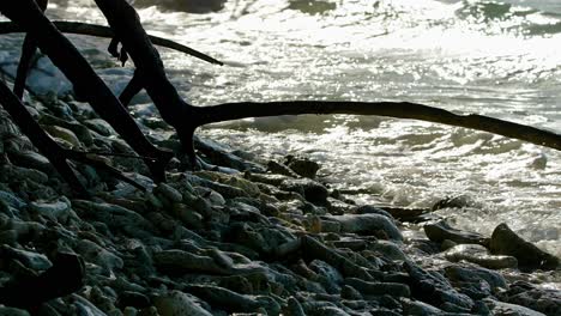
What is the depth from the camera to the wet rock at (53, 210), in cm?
533.3
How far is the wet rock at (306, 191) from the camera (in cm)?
920.0
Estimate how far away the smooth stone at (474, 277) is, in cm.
700.7
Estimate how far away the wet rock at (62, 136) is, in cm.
823.6
